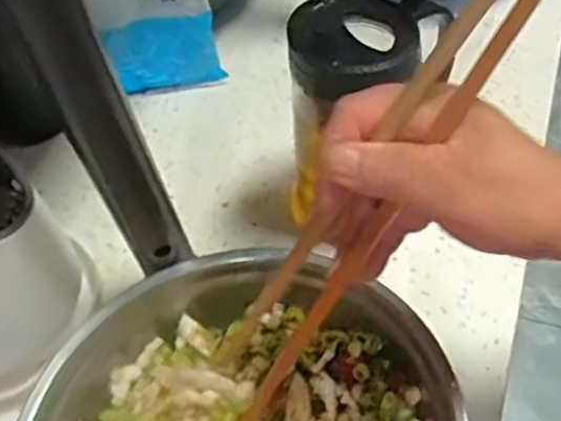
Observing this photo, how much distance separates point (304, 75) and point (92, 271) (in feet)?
0.676

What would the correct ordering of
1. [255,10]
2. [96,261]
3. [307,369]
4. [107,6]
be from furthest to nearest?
1. [255,10]
2. [107,6]
3. [96,261]
4. [307,369]

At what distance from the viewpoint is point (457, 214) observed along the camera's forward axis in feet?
0.849

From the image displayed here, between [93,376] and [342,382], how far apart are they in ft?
0.471

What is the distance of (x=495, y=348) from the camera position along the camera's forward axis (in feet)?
1.409

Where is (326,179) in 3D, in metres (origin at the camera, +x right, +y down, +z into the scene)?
(0.019, -0.012, 0.276)

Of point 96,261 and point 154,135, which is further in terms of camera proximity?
point 154,135

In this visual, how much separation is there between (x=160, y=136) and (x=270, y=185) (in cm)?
10.4

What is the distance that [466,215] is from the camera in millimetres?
258

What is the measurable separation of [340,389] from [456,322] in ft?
0.306

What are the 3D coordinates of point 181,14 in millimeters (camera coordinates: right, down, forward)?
(-71, -146, 539)

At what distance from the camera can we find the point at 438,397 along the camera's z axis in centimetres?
38.7

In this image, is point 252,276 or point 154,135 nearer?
point 252,276

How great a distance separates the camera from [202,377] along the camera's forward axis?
0.363 m

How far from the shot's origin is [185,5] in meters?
0.536

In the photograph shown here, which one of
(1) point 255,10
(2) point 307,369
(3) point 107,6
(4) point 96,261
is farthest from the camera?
(1) point 255,10

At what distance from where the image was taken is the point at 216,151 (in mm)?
564

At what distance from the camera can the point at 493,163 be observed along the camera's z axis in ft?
0.844

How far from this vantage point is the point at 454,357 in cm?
43.5

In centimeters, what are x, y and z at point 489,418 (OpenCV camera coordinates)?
(12.6, 12.6, 41.4)

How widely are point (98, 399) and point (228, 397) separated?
10.3cm

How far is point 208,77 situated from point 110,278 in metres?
0.185

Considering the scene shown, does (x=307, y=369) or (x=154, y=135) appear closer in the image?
(x=307, y=369)
